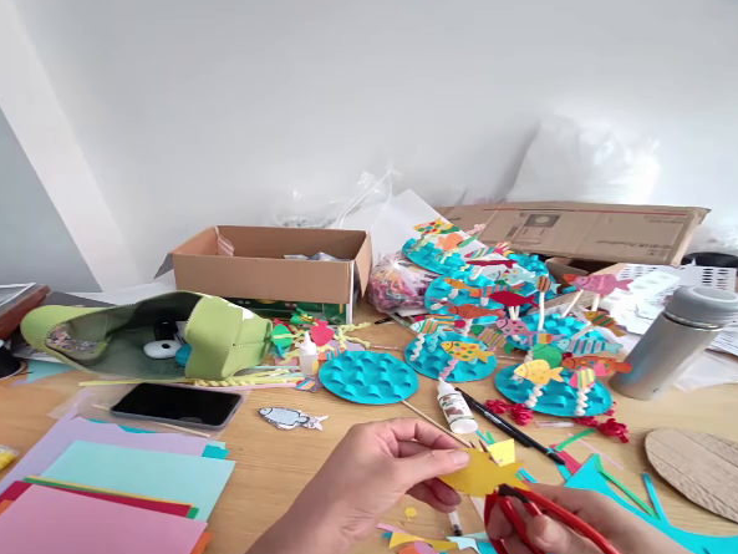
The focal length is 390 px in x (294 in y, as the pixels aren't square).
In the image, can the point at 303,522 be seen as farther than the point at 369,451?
No

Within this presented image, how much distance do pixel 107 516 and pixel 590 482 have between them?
50.8 centimetres

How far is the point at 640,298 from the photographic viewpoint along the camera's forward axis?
853mm

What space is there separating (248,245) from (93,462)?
1.934ft

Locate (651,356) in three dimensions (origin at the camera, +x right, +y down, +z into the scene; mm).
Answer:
(365, 141, 537)

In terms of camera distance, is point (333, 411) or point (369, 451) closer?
point (369, 451)

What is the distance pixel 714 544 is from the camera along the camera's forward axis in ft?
1.155

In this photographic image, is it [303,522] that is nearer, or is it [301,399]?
[303,522]

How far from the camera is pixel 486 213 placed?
3.307ft

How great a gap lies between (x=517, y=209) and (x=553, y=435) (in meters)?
0.684

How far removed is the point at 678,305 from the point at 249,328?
1.827 feet

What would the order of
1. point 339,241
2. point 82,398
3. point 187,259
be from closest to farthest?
point 82,398 < point 187,259 < point 339,241

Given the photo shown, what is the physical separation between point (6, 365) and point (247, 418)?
444 millimetres

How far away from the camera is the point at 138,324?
2.058 feet

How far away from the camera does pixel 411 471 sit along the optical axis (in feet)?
0.706

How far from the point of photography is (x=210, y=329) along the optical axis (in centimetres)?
39.9

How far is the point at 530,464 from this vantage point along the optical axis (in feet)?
1.411

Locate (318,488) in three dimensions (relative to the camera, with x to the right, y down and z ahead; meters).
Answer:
(-0.031, 0.171, 0.210)

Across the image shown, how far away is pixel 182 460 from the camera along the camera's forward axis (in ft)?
1.290

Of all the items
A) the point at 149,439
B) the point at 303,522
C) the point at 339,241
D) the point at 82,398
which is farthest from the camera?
the point at 339,241

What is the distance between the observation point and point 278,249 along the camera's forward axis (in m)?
0.842

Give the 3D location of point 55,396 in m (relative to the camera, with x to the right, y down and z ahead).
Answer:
(-0.472, 0.233, 0.504)

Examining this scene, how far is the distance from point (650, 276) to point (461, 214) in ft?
1.483
